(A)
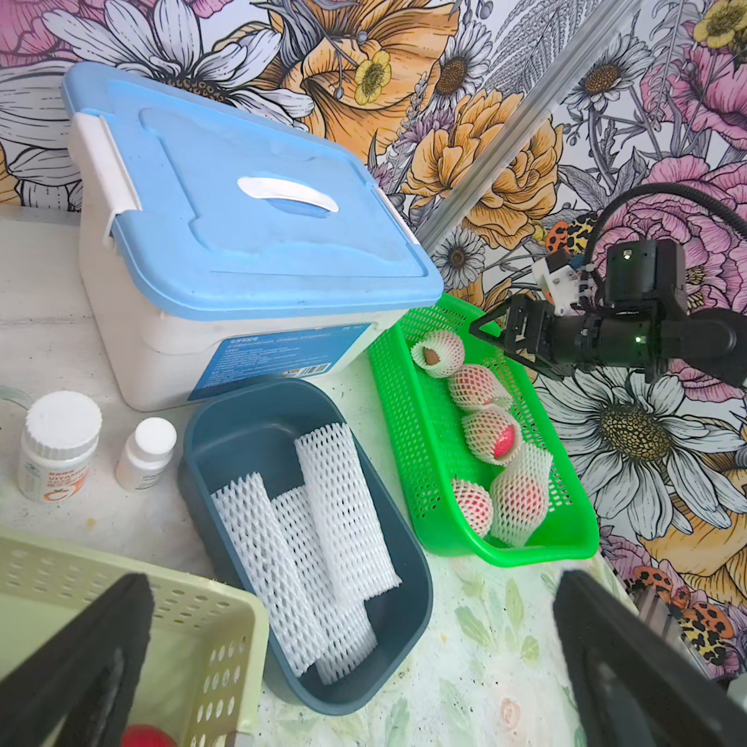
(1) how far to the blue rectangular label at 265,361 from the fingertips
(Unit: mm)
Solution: 331 millimetres
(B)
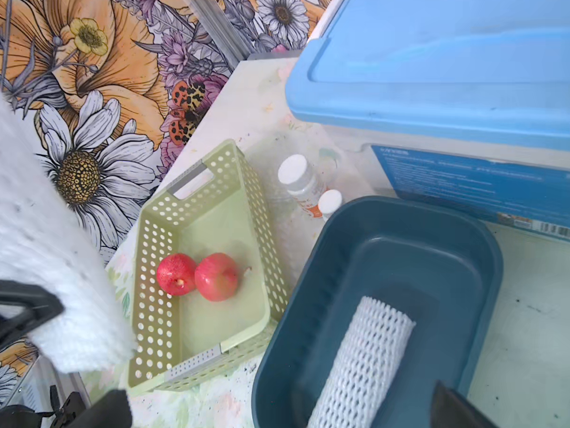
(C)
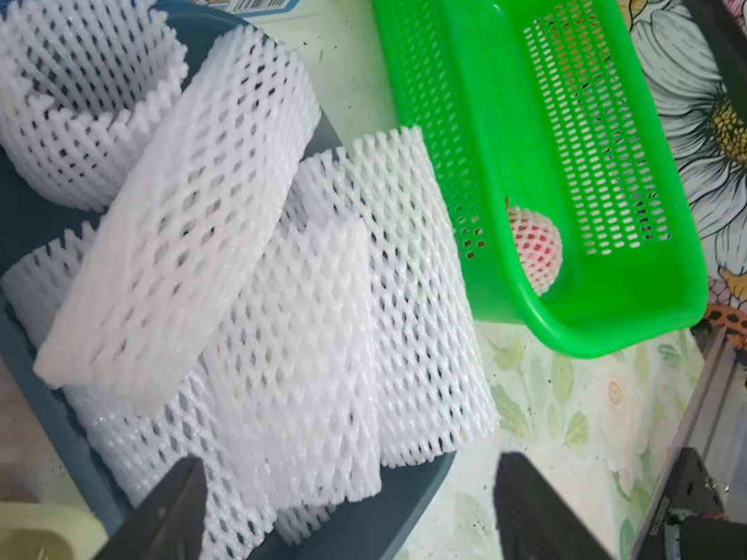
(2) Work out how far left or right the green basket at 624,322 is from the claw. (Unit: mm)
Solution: right: 179 millimetres
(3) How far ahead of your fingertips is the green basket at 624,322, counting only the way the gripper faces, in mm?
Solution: 184 millimetres
